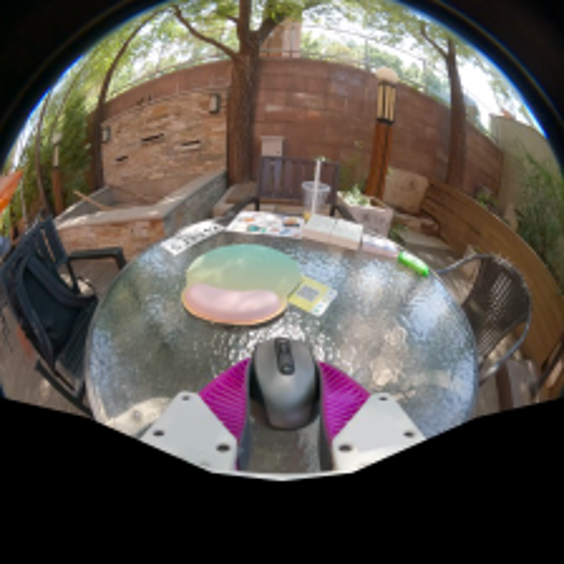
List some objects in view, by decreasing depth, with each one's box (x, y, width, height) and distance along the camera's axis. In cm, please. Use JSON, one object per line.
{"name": "potted green plant", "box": [337, 184, 56, 53], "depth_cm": 164.8}
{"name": "black patio chair", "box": [224, 156, 131, 66], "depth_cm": 122.3}
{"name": "clear plastic cup", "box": [302, 181, 28, 41], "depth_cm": 62.3}
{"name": "white box", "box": [302, 214, 35, 28], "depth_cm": 56.8}
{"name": "white box", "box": [327, 219, 36, 30], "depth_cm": 55.2}
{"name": "green marker", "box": [398, 252, 30, 25], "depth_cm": 49.9}
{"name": "green pink mouse pad", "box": [181, 244, 121, 81], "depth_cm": 39.5}
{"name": "yellow white card", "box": [287, 277, 50, 38], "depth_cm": 39.3}

